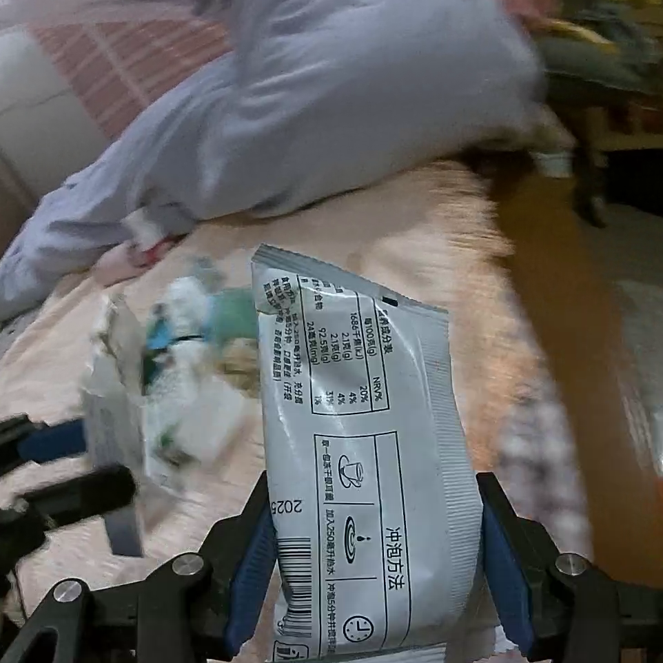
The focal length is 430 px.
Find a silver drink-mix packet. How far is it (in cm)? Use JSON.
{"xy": [367, 458], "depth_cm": 10.6}
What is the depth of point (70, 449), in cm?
15.9
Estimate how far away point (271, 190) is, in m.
0.40
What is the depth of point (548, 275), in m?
0.28
